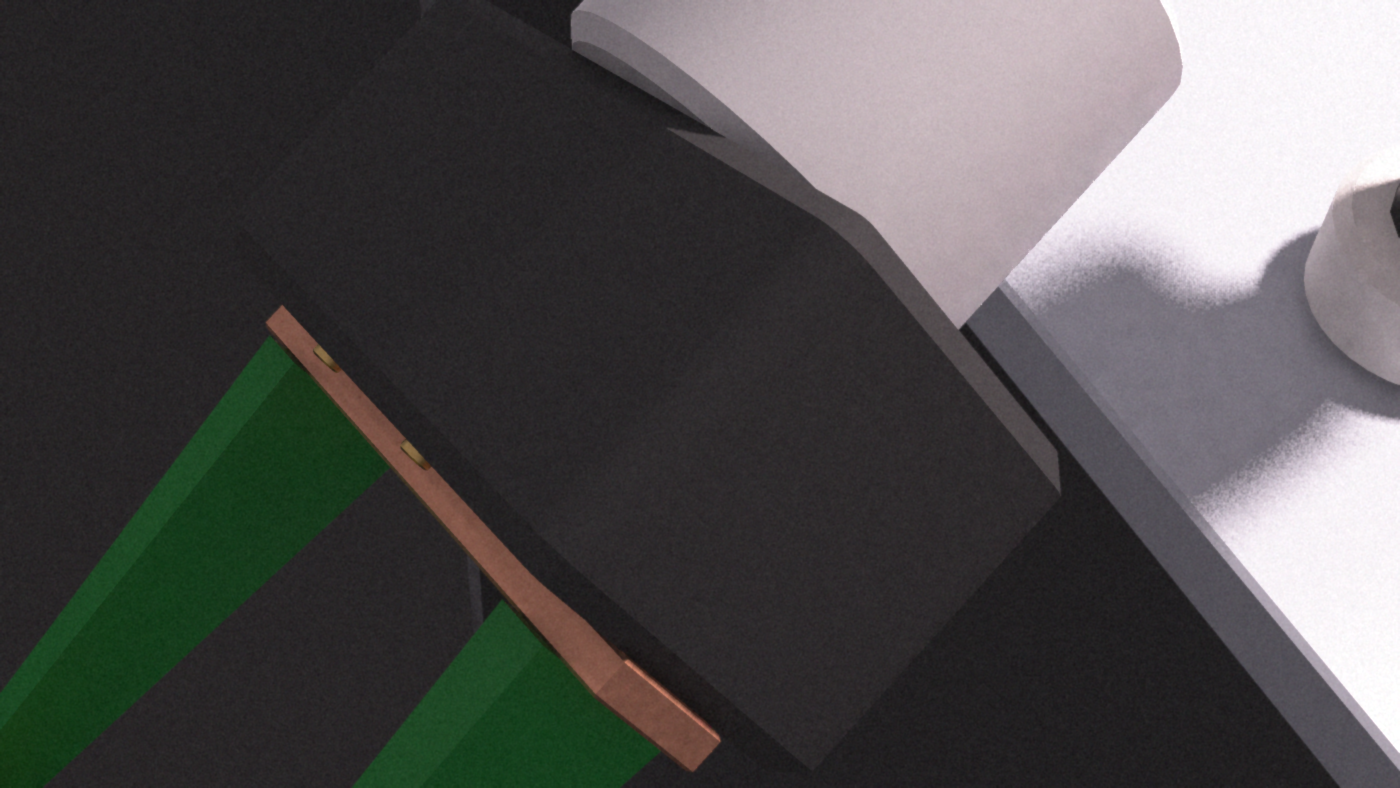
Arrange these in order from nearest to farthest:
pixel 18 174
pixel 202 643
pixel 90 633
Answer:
pixel 90 633 < pixel 202 643 < pixel 18 174

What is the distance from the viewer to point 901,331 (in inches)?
9.28

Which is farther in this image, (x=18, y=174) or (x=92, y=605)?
(x=18, y=174)

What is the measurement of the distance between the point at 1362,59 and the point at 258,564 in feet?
1.419

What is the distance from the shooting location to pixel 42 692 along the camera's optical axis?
31.2cm

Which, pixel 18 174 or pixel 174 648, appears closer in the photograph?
pixel 174 648

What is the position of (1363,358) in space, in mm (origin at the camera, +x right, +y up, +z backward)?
(180, 10, -542)

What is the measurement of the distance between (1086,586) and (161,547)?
1.195 metres

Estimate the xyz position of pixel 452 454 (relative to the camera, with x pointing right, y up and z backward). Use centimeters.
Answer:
(-3.0, -0.7, -24.6)

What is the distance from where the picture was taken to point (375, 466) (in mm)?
326

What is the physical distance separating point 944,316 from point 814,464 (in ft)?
0.081

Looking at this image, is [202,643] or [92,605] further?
[202,643]

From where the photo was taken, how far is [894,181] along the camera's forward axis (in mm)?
260

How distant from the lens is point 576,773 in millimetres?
252

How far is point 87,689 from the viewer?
0.316m

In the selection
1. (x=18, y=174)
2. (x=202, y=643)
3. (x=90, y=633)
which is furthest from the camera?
(x=18, y=174)

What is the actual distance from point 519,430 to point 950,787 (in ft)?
3.771

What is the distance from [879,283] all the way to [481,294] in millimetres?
58

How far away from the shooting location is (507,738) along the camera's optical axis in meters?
0.244

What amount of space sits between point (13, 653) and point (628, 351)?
1.240 meters

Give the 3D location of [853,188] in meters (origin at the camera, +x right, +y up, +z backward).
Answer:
(0.020, 0.027, -0.259)

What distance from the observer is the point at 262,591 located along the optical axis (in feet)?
4.630

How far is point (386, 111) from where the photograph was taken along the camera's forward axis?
30.6 centimetres
